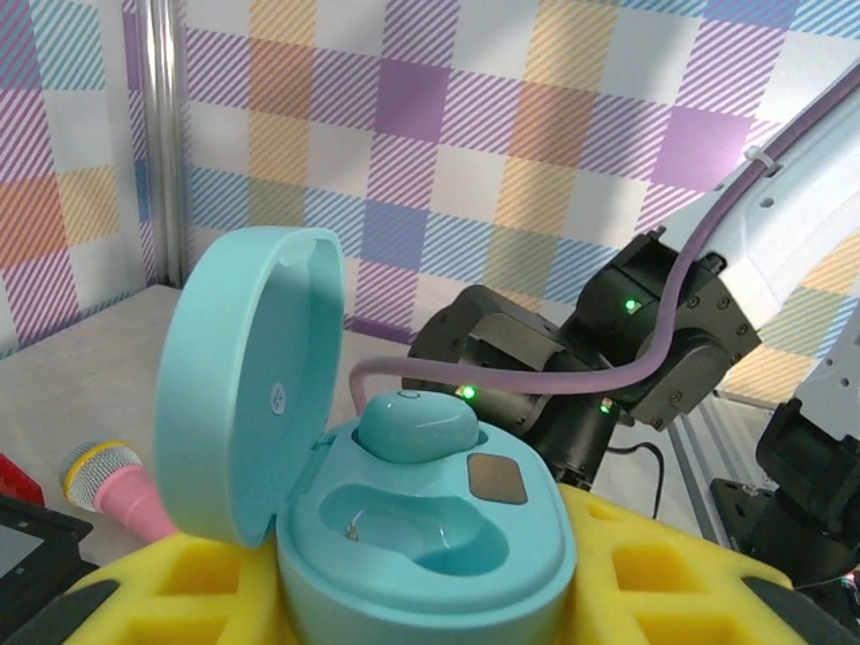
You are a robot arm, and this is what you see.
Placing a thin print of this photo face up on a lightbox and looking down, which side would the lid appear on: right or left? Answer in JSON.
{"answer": "left"}

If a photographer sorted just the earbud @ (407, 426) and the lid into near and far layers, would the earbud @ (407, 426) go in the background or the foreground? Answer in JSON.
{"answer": "the background"}

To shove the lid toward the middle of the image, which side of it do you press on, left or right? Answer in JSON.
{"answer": "left"}

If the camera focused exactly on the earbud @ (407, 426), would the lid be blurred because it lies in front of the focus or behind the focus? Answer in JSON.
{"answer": "in front of the focus"}

